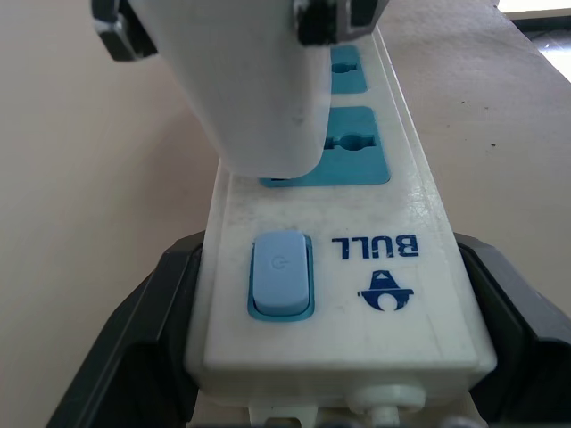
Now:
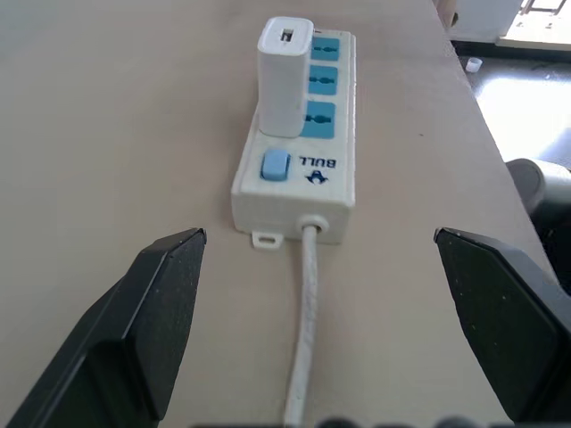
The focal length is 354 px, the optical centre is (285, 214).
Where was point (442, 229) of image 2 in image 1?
on the gripper
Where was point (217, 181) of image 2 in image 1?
hidden
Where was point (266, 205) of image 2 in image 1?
[273, 378]
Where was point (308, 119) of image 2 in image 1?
[329, 144]
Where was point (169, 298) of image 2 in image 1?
on the gripper
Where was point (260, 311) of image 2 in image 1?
out of view
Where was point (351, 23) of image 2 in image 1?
out of view
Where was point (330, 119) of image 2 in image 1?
[373, 140]
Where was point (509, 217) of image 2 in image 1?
out of view
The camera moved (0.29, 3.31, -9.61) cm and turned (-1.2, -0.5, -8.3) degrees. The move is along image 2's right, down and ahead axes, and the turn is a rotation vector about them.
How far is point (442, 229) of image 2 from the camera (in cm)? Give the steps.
Match in image 1: it moves with the camera, so can't triangulate
Estimated depth ≈ 10.1 cm
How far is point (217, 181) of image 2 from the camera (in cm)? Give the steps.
Match in image 1: hidden, so can't triangulate
Estimated depth ≈ 20.8 cm
